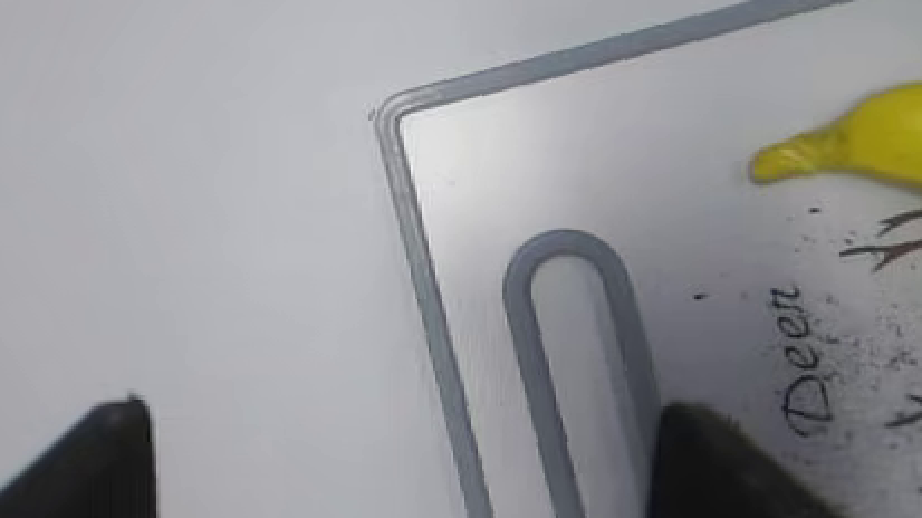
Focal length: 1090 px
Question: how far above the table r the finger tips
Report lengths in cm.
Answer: 24.0 centimeters

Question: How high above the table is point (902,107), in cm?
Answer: 2.9 centimeters

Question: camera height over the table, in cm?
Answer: 35.9 centimeters

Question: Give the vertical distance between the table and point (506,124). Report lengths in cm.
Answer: 0.0 centimeters

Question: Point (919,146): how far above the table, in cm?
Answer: 2.9 centimeters

